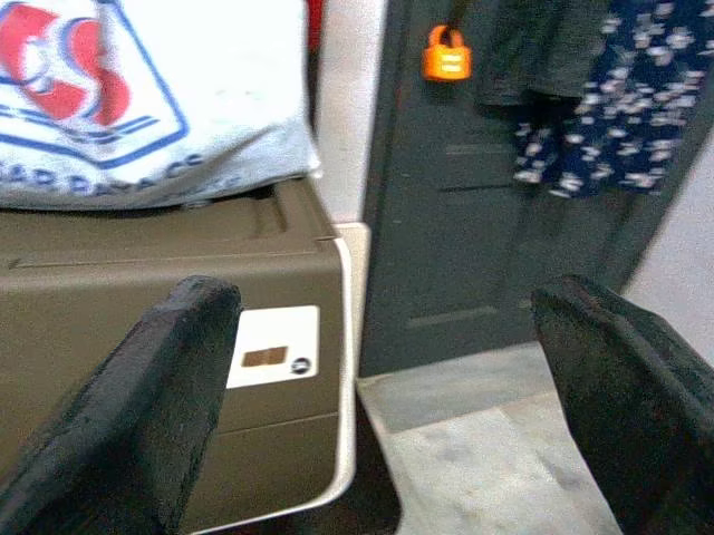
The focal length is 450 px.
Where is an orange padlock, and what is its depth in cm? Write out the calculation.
Position in the image: (445, 55)
Opposite edges: (446, 25), (446, 81)
Span in pixels = 81 - 25 = 56 px
Actual span ≈ 8.2 cm
Depth = focal length × actual span / span in pixels = 450 × 8.2 / 56 = 65.9 cm
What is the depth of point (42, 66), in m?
0.233
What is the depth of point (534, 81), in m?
0.712
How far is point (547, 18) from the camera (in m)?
0.685
